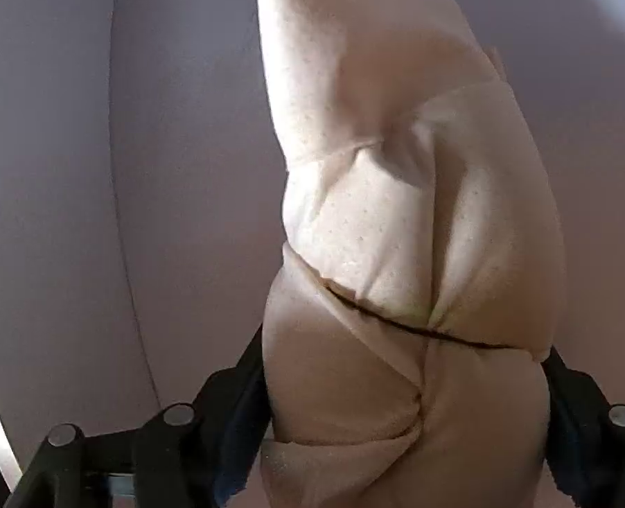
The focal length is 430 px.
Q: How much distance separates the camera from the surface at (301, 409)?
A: 8.6 centimeters
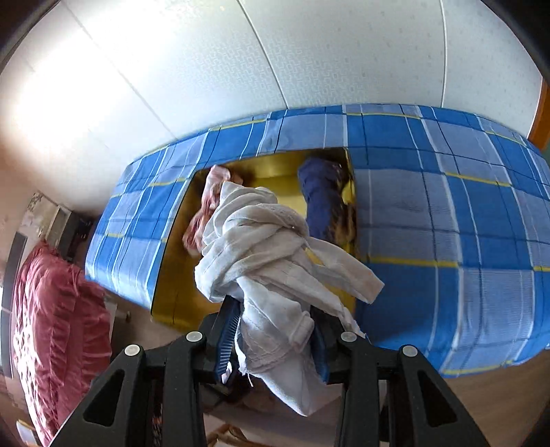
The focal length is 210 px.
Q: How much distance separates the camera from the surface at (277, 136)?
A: 40.1 centimeters
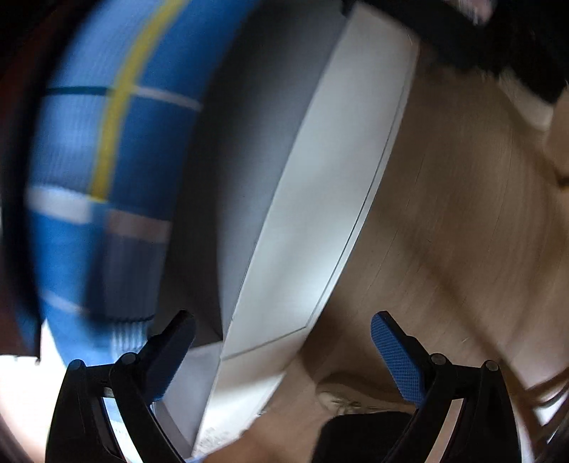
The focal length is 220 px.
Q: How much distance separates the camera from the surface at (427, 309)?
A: 30.4 centimeters
